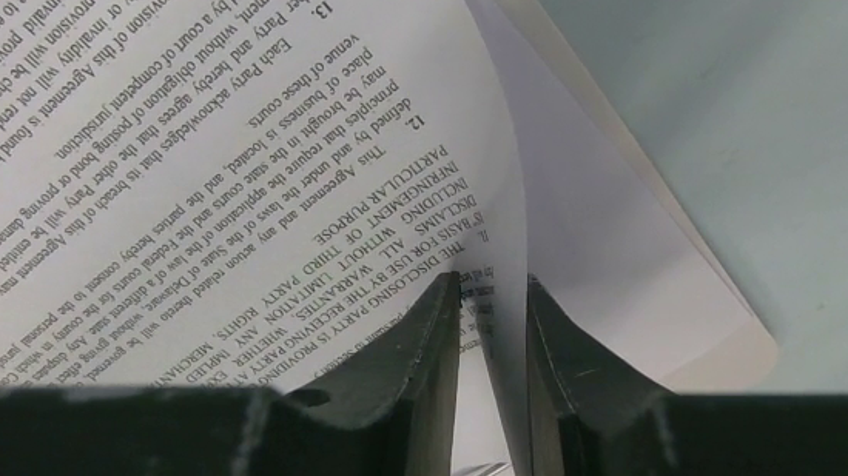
Query: Is the gripper to the left of the folder at 669,288 in the image? (Y/N)
Result: Y
Query: Is the gripper to the left of the top sheet at 299,73 in the image? (Y/N)
Result: N
Query: How much more forward travel do the fingers need to be level with the folder at 669,288?
Result: approximately 0.4 in
Query: How far forward until the jaws are level with the top sheet at 299,73?
Result: approximately 1.3 in
